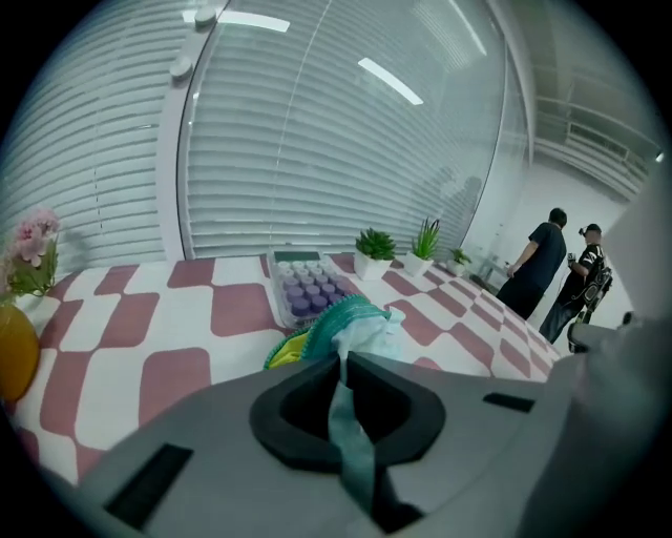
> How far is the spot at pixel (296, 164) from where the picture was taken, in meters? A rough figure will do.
About 0.24 meters.
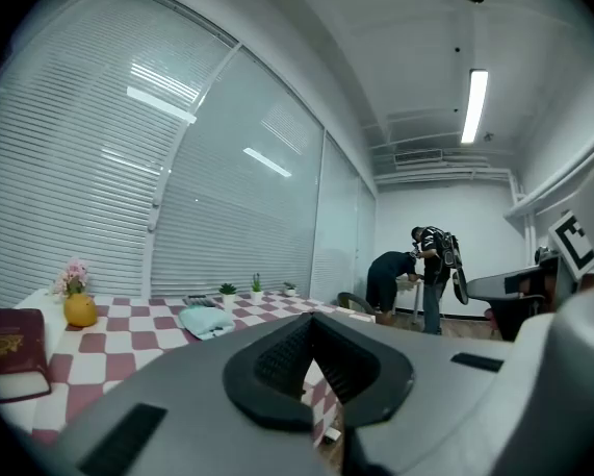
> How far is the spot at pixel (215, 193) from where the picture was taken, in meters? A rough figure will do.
About 0.71 meters.
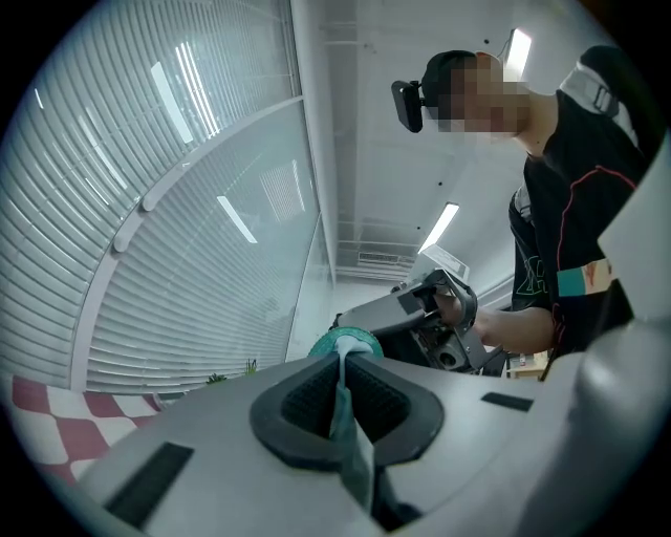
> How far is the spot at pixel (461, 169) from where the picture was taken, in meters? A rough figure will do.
About 1.76 meters.
